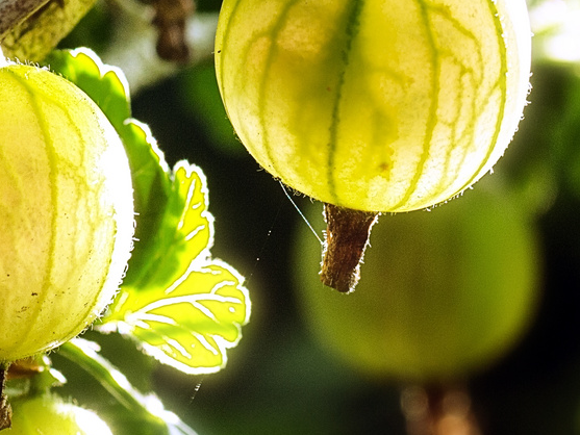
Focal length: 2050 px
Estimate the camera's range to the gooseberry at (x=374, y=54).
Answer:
13.3 centimeters
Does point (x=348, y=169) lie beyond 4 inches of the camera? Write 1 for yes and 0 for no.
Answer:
1
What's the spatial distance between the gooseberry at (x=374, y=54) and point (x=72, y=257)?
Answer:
2.4 centimeters
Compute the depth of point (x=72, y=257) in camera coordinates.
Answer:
13.2 centimeters
